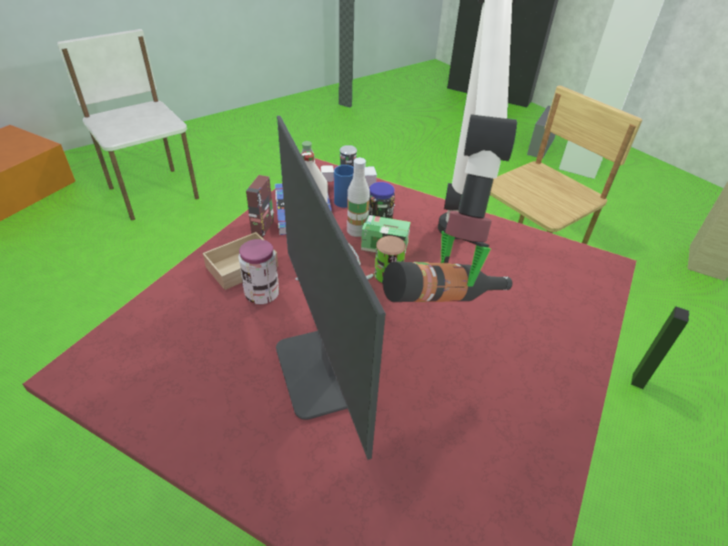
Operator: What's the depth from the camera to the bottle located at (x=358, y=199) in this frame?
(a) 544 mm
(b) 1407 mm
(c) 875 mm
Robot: b
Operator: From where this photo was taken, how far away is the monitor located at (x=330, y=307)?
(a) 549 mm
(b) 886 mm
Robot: b
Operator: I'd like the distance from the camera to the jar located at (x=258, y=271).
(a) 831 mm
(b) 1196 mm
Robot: b
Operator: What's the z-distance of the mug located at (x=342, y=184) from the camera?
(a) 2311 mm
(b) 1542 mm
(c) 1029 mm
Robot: b
